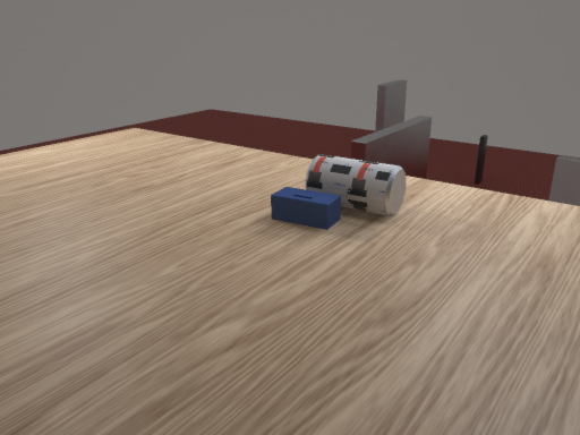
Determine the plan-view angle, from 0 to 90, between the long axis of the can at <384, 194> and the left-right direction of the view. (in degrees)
32
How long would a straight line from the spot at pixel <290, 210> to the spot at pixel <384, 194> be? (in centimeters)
11.9
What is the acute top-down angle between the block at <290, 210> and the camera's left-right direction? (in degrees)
28
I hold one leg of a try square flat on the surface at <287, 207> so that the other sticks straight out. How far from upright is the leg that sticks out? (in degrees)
90
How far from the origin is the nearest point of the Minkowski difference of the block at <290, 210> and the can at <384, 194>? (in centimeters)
1.8
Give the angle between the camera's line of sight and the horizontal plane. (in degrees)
21
